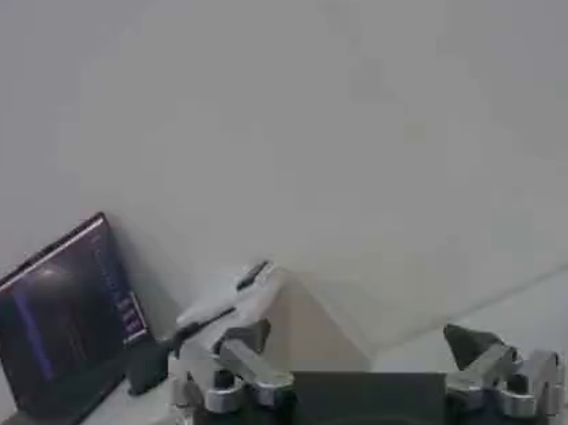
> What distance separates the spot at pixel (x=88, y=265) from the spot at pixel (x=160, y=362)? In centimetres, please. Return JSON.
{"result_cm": 32}
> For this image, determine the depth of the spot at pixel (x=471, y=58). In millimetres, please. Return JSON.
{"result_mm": 585}
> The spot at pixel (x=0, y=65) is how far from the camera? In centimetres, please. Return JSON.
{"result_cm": 80}
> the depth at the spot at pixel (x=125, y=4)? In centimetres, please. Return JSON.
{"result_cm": 71}
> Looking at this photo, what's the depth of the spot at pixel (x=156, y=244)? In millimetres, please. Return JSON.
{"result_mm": 813}
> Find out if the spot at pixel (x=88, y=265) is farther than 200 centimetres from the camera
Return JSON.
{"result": false}
